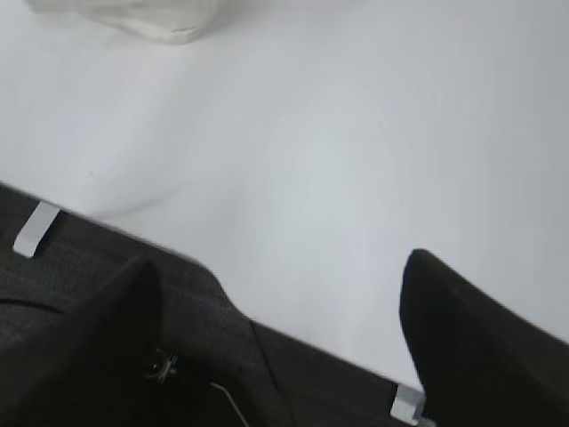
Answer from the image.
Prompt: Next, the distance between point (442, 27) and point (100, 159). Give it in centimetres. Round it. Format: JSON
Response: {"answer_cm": 28}

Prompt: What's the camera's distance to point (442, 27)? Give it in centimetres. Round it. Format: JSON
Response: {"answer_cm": 34}

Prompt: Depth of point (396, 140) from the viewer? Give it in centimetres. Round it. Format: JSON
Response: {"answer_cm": 30}

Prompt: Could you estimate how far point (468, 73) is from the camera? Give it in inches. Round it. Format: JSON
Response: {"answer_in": 13}

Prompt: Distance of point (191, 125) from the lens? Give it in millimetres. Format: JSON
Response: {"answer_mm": 320}

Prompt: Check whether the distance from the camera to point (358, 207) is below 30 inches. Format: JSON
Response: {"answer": true}

